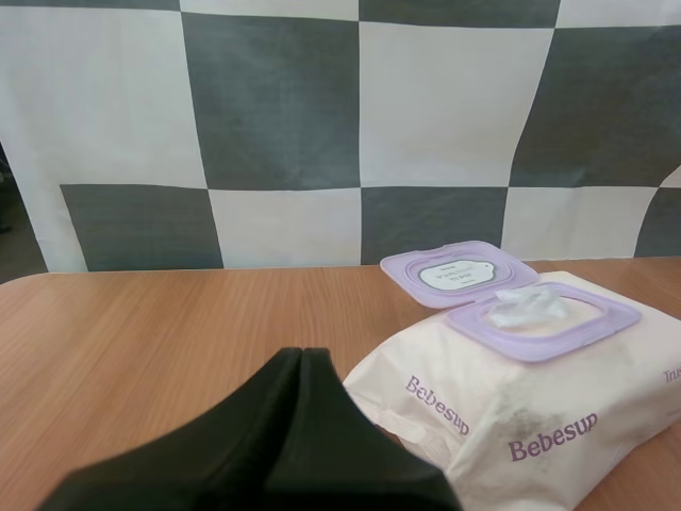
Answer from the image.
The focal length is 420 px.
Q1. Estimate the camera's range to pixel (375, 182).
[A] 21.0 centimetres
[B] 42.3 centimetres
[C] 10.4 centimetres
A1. [B]

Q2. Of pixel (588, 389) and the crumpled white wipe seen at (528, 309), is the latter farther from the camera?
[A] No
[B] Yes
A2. [B]

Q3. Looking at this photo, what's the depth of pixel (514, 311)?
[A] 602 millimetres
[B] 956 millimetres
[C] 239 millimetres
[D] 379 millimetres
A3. [C]

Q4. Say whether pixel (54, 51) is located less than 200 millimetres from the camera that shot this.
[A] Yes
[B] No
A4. [B]

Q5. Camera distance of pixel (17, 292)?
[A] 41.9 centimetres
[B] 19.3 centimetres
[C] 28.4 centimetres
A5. [A]

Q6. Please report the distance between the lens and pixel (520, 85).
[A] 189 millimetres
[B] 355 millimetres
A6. [B]

